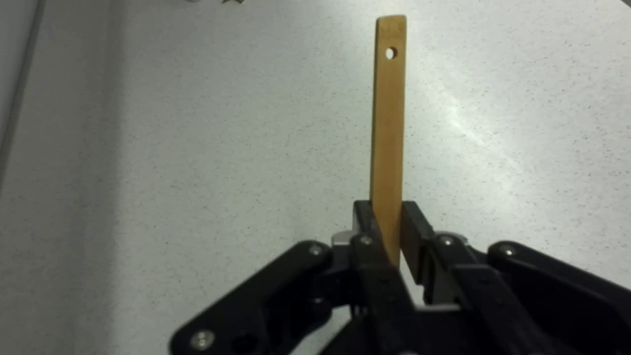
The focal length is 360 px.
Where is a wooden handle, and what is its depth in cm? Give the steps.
Pixel: (388, 100)
Endpoints: (372, 140), (403, 141)
Apparent span = sqrt((403 - 372)^2 + (141 - 140)^2) = 31 px
Physical span ≈ 1.4 cm
Distance = focal length * physical span / apparent span = 360 * 1.4 / 31 = 16.3 cm
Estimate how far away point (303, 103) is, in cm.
41.9
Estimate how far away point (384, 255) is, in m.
0.12
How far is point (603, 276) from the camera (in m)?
0.27
